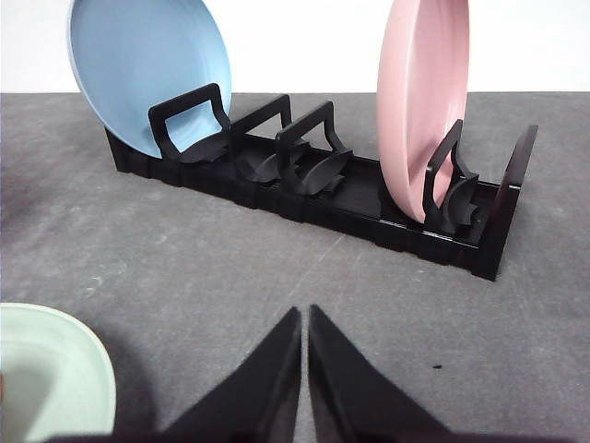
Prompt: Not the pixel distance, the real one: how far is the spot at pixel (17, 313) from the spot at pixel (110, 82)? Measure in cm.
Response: 24.4 centimetres

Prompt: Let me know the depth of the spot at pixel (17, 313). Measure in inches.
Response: 10.2 inches

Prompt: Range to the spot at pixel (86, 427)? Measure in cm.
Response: 21.4 centimetres

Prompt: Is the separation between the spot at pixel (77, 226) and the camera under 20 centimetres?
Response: no

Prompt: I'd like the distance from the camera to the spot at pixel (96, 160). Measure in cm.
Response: 49.5 centimetres

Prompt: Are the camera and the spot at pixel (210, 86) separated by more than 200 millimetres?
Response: yes

